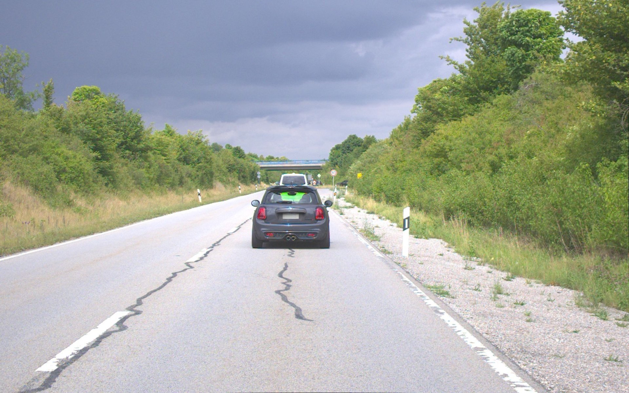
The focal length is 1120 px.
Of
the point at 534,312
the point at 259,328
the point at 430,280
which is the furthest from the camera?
the point at 430,280

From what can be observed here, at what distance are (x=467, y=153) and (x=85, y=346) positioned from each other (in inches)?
1360

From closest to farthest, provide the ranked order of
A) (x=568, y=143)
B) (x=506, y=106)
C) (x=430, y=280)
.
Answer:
(x=430, y=280) < (x=568, y=143) < (x=506, y=106)

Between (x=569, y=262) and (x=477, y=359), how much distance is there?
11889mm

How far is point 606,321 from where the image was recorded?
45.8ft

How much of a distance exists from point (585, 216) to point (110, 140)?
44.2 meters

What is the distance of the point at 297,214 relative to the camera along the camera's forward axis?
23.9m

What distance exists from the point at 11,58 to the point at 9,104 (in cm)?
414

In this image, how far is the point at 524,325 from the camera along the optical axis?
39.7 ft

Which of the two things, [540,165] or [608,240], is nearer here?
[608,240]

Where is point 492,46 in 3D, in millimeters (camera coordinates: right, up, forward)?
(9441, 7612, 58774)

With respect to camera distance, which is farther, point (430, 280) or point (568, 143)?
point (568, 143)

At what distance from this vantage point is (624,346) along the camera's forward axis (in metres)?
11.1

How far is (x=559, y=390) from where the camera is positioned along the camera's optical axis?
27.5 ft

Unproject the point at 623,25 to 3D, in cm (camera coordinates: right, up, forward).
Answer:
(657, 351, 2372)

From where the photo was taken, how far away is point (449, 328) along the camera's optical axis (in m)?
11.5

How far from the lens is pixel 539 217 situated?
2613 cm

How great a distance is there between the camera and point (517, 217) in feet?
96.8

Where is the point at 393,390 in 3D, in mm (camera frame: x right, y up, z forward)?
(592, -1428, 8145)

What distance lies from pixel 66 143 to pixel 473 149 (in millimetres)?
21063

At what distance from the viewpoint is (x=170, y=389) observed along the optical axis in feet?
27.0

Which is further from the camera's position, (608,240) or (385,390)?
(608,240)

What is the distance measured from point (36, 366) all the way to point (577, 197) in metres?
15.6
